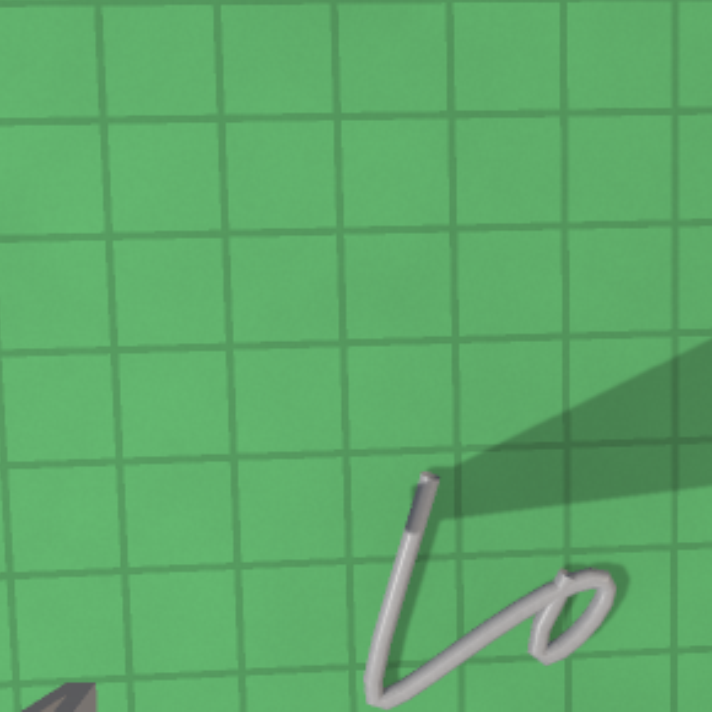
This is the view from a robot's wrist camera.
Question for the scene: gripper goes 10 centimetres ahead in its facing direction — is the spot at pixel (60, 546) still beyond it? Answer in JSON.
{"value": false}

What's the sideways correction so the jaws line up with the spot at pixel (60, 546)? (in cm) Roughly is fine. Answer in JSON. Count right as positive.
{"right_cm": -7}

